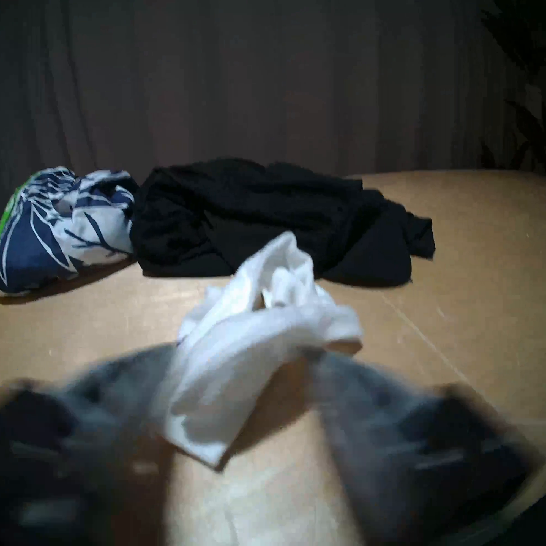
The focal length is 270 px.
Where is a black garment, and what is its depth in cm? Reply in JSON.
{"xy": [202, 216], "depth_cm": 25.0}
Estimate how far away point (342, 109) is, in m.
0.92
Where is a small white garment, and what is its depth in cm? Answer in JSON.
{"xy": [234, 344], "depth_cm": 9.5}
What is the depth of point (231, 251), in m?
0.22
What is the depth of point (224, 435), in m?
0.10
